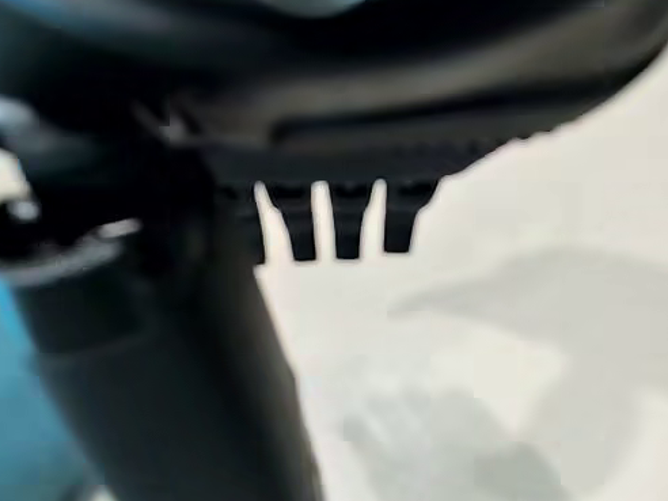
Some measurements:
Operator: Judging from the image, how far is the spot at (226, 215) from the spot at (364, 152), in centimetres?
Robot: It comes to 2.4 centimetres.
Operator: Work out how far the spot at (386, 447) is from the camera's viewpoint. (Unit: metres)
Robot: About 0.256 metres.
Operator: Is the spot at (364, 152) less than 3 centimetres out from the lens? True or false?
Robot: False
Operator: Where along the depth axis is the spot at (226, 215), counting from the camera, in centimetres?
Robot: Close to 6.6 centimetres.
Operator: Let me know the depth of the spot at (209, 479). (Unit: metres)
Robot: 0.068 metres, roughly.
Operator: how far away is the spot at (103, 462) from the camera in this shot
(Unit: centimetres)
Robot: That's 6.5 centimetres.
